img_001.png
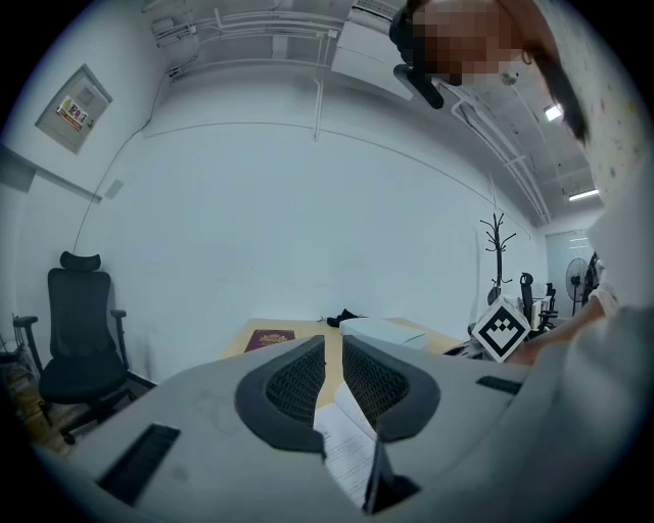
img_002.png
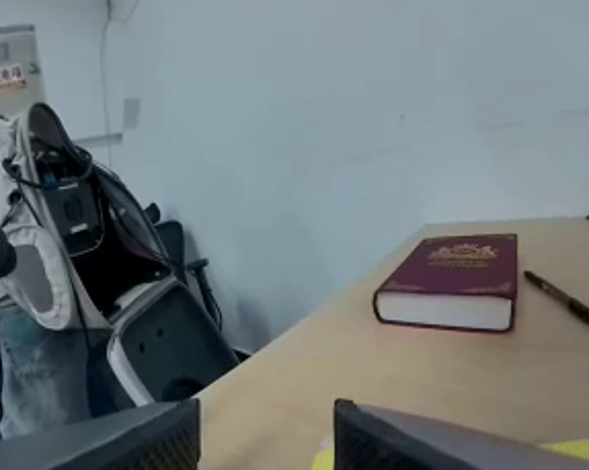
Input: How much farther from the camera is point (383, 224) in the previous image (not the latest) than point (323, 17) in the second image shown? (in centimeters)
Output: 24.8 cm.
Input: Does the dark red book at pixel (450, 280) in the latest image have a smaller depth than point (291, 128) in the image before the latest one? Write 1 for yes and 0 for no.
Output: 1
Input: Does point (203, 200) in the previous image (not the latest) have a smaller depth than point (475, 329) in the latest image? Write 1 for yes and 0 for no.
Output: 0
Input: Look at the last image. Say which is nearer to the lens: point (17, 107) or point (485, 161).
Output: Point (485, 161).
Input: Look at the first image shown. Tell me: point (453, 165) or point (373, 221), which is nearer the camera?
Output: Point (373, 221).
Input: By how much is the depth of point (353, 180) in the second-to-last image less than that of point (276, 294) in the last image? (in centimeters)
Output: 25.4 cm.
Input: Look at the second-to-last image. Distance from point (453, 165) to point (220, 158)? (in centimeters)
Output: 224.8 cm.
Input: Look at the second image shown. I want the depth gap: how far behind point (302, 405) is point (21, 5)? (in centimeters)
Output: 83.8 cm.
